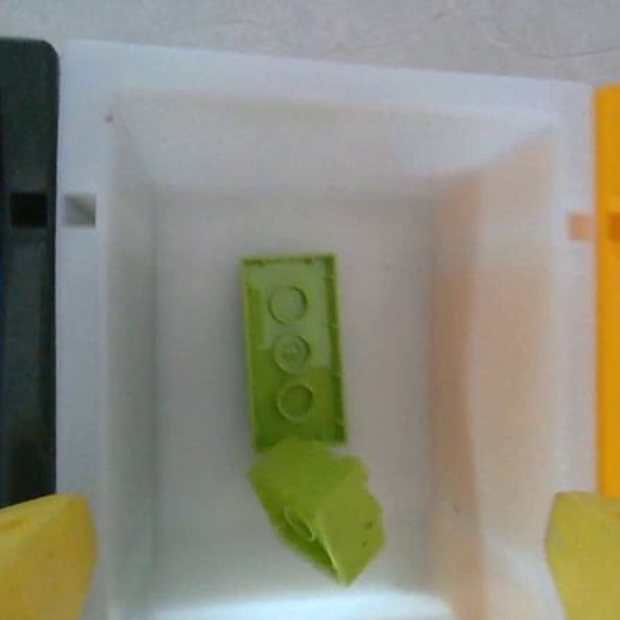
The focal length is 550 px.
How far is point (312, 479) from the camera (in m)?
0.157
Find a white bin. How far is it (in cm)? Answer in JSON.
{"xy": [493, 326], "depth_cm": 15.8}
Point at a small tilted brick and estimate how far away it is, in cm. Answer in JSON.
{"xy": [321, 526], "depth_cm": 14.7}
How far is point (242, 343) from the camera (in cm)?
19.1
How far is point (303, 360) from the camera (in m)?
0.184
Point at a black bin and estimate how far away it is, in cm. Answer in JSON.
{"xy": [23, 60], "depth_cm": 10.8}
